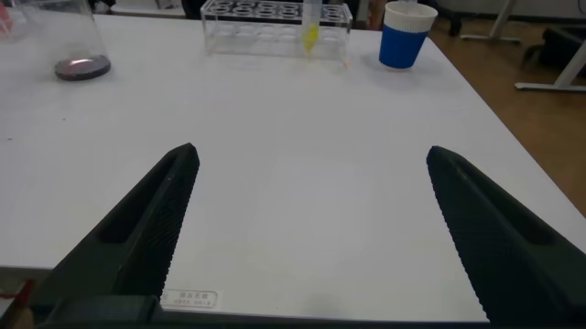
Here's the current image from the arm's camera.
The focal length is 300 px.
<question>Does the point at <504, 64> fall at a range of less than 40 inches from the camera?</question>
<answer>No.</answer>
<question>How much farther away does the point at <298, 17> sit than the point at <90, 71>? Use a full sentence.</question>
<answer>The point at <298, 17> is more remote from the camera than the point at <90, 71> by 4.5 inches.</answer>
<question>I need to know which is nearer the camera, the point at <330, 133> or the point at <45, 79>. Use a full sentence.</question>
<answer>Of the point at <330, 133> and the point at <45, 79>, the shallower in depth is the point at <330, 133>.</answer>
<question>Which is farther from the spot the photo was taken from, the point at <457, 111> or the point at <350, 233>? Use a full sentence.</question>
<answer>When the point at <457, 111> and the point at <350, 233> are compared by camera distance, the farther is the point at <457, 111>.</answer>
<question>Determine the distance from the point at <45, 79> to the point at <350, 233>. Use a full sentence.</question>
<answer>In the real scene, the point at <45, 79> and the point at <350, 233> are separated by 18.8 inches, point to point.</answer>
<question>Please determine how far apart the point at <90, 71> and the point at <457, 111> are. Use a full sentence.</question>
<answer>The straight-line distance between the point at <90, 71> and the point at <457, 111> is 20.5 inches.</answer>
